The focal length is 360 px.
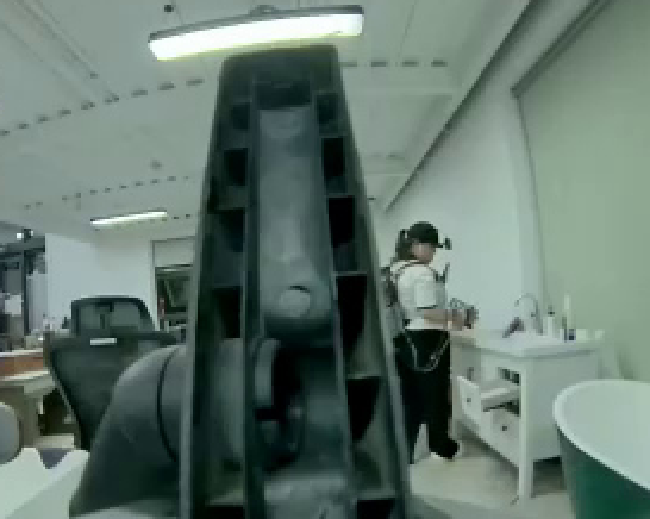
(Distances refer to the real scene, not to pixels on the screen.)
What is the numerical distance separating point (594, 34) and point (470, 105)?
1404 millimetres

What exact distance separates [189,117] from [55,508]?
3.208 metres

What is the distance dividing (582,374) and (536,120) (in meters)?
1.755

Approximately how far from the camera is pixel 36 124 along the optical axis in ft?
8.861

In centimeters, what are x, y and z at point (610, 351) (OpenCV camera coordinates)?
(148.9, 42.7, 155.1)

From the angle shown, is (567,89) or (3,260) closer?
(567,89)

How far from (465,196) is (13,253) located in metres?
5.727

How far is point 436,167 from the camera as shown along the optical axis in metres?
3.867

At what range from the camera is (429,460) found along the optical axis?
201.2 centimetres

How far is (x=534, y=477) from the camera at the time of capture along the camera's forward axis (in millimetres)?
1605

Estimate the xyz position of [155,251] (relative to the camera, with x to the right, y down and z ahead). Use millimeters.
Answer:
(-2131, -144, 4305)

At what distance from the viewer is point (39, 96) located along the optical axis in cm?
234.1

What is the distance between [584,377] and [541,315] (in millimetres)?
680

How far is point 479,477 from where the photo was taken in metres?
1.718

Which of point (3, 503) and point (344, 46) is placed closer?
point (3, 503)

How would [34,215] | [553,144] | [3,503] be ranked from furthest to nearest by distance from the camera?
[34,215] > [553,144] > [3,503]

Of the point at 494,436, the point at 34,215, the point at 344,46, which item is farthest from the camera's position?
the point at 34,215

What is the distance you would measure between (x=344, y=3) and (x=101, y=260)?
4.031 metres

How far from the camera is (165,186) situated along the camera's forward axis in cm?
435.5

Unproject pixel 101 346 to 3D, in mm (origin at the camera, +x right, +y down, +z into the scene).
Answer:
(-822, 300, 1157)

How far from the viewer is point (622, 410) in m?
1.056

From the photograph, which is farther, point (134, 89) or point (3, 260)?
point (3, 260)

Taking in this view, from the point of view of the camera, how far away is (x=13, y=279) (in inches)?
162.51
